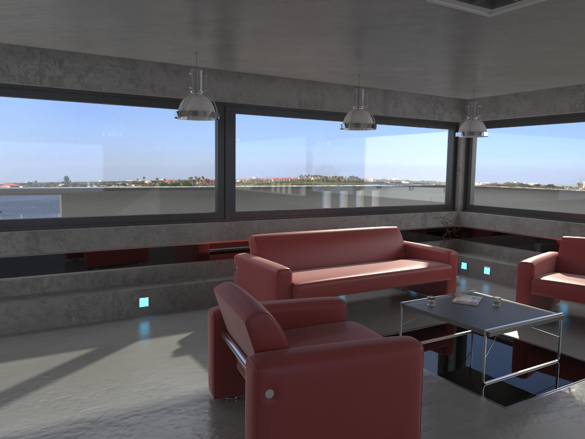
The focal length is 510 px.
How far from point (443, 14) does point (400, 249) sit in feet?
13.1

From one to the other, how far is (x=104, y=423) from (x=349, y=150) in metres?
5.25

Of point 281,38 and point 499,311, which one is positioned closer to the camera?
point 281,38

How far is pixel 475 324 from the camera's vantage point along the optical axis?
4.09m

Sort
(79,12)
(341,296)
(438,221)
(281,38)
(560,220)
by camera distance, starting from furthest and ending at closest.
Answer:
(438,221) > (560,220) > (341,296) > (281,38) > (79,12)

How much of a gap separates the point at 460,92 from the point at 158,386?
5004 mm

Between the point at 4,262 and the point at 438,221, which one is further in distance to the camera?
the point at 438,221

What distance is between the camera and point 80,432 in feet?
10.3

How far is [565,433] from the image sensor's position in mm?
3224

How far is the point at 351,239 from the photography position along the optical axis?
21.1ft

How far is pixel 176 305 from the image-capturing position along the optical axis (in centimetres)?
584

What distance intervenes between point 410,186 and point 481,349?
153 inches

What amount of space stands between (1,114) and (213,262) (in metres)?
2.82

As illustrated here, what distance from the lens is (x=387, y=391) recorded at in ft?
9.33

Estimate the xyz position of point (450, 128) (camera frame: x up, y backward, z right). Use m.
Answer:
(1.52, -8.45, 2.64)

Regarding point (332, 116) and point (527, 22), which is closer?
point (527, 22)

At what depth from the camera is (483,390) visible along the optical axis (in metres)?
3.84

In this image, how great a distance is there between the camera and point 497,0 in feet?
10.1

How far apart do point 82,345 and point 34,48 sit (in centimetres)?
301

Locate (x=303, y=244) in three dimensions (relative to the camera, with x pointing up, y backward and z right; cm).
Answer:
(-30, -605, 13)

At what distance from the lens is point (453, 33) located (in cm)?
366

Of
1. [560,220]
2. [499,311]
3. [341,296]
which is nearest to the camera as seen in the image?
[499,311]

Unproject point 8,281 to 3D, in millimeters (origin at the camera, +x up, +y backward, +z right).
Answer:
(-638, -5213, -2918)
